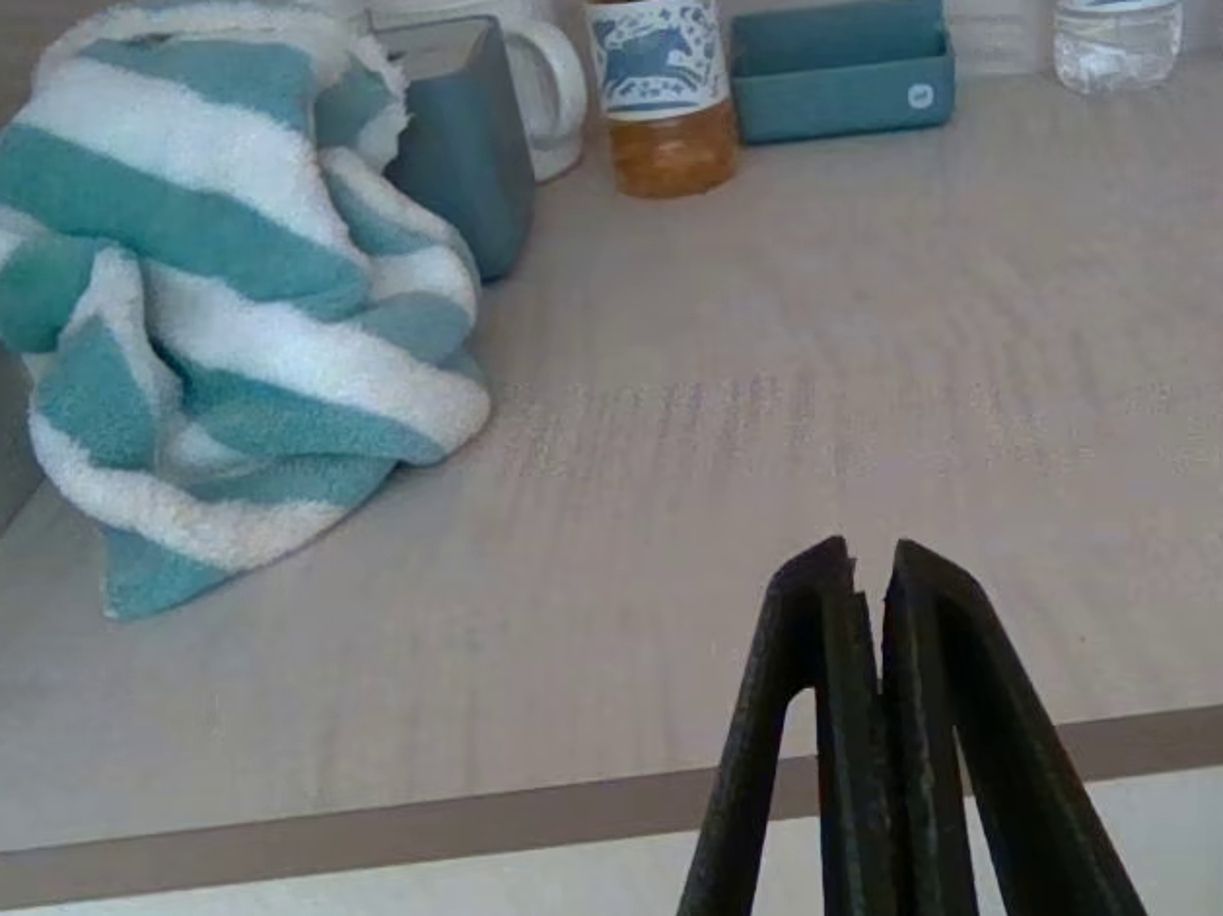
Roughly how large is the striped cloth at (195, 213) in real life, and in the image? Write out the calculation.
Actual size: about 18.5 cm
Edges: (109, 12), (329, 525)
Size in the image = sqrt((329 - 109)^2 + (525 - 12)^2) = 558 px
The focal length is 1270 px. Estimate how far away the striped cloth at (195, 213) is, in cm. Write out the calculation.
Depth = focal length * actual size / size in the image = 1270 * 18.5 / 558 = 42.1 cm
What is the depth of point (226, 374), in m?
0.403
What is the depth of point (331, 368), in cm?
39.3
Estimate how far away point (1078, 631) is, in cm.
32.0
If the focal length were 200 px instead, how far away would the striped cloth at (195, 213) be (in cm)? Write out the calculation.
Depth = focal length * actual size / size in the image = 200 * 18.5 / 558 = 6.6 cm
